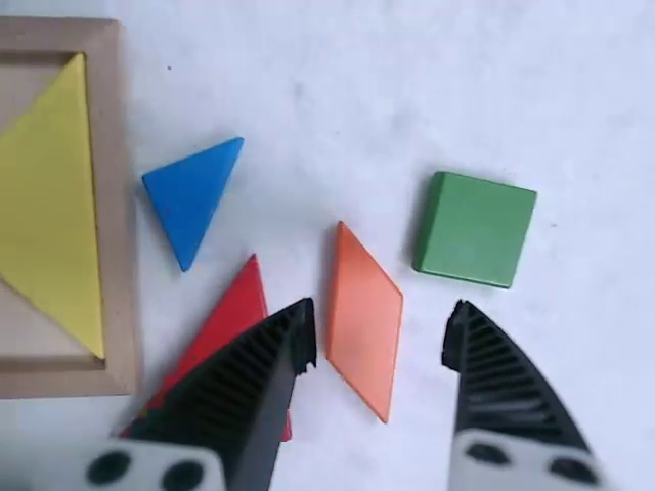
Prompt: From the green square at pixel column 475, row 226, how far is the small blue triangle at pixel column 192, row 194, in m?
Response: I get 0.092 metres.

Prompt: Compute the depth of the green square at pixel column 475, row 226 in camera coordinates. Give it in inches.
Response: 6.1 inches or so.

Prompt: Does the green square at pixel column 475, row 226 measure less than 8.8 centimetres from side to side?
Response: yes

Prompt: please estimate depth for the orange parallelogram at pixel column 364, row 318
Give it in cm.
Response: 16.2 centimetres from the camera.

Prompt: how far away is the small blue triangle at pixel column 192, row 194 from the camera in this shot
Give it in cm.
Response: Looks like 14.5 centimetres.

